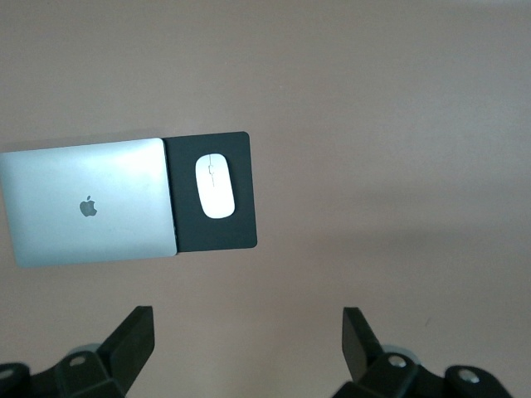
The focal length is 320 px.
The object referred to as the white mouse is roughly 0.115 meters long.
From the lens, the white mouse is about 0.560 meters away.
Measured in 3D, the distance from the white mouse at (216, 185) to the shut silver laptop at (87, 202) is 0.235 meters.
